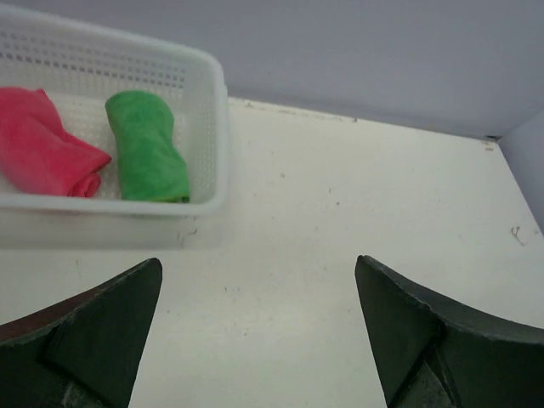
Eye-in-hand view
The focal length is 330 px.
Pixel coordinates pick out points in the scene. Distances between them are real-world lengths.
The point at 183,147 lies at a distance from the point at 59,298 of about 25.8 cm.
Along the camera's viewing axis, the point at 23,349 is 6.5 cm out.
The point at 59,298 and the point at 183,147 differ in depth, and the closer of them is the point at 59,298.
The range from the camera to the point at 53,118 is 39.0 cm.
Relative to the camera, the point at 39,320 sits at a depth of 8.0 cm.
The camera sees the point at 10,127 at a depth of 35.3 cm.
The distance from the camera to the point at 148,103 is 43.0 cm.
